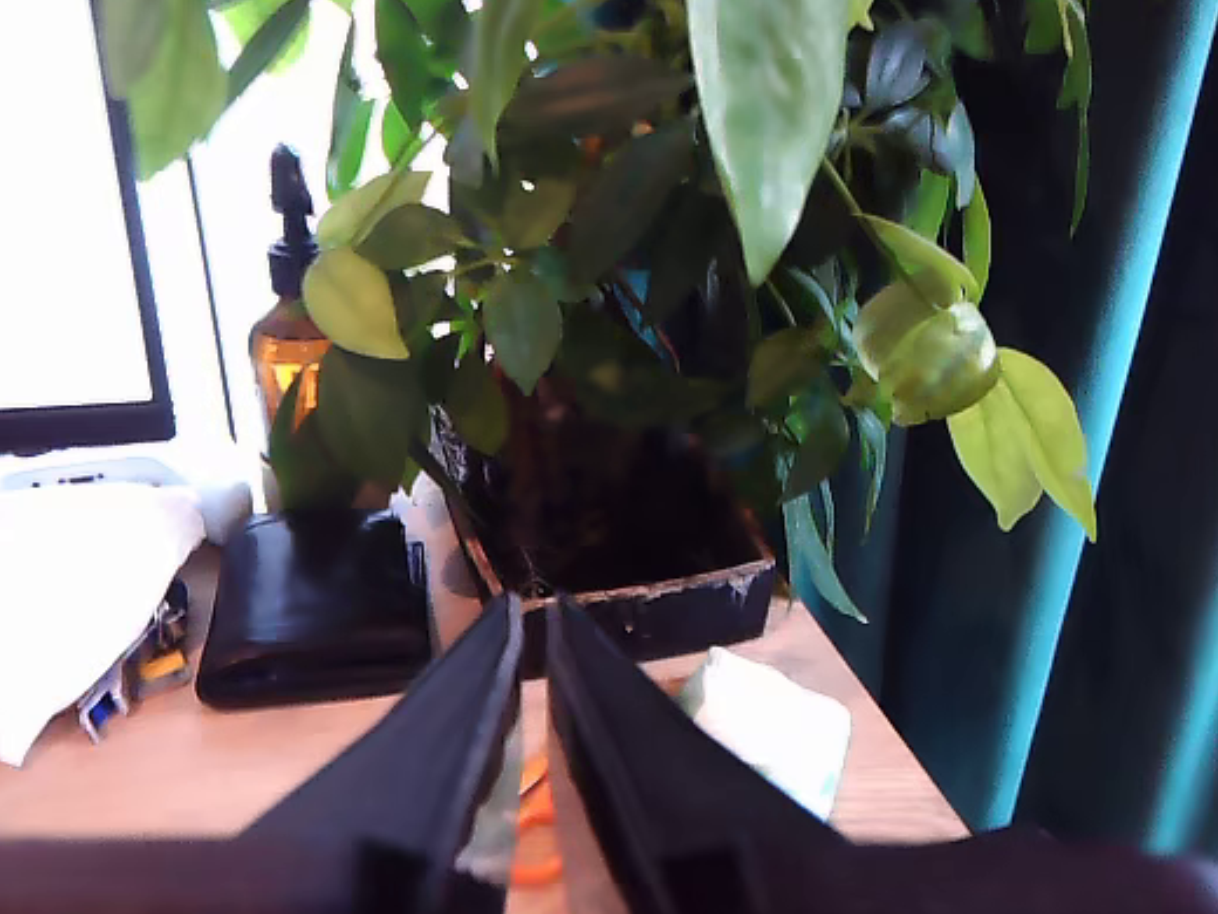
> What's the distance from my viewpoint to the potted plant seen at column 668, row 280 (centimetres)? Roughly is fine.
Around 41 centimetres.
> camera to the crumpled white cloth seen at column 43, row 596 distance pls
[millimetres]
436 millimetres or so.
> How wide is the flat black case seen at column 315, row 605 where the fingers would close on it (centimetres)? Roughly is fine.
Roughly 9 centimetres.
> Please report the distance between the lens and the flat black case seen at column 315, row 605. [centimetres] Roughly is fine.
45 centimetres, roughly.
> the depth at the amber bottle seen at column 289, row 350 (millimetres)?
Roughly 489 millimetres from the viewpoint.
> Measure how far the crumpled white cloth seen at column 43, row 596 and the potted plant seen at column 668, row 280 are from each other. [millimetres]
My estimate is 282 millimetres.
